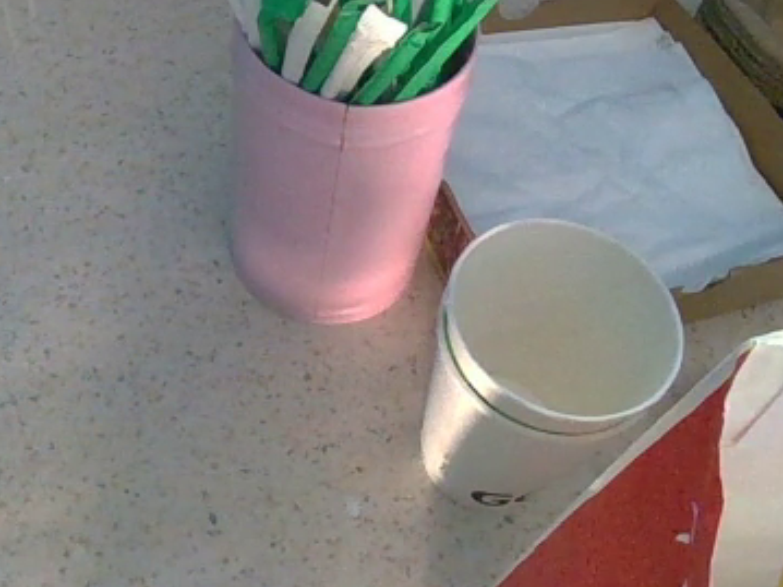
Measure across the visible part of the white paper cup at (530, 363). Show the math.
Actual size: about 8.3 cm
Edges: (437, 350), (672, 384)
Size in the image = sqrt((672 - 437)^2 + (384 - 350)^2) = 237 px
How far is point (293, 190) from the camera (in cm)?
36.7
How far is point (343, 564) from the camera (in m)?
0.376
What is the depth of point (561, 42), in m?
0.549
